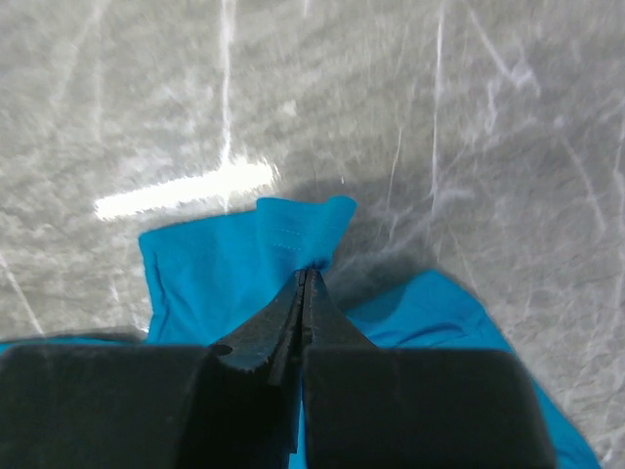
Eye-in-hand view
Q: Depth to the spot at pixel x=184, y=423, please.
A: 1.2 inches
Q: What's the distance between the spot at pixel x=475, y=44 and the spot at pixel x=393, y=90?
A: 1.8 inches
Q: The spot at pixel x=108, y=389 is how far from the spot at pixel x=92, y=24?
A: 9.5 inches
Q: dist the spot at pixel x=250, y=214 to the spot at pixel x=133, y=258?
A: 3.2 inches
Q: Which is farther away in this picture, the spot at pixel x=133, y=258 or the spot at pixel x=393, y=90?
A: the spot at pixel x=133, y=258
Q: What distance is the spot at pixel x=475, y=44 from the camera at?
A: 7.5 inches
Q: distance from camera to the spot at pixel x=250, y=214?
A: 8.7 inches
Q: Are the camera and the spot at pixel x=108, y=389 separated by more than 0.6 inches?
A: yes
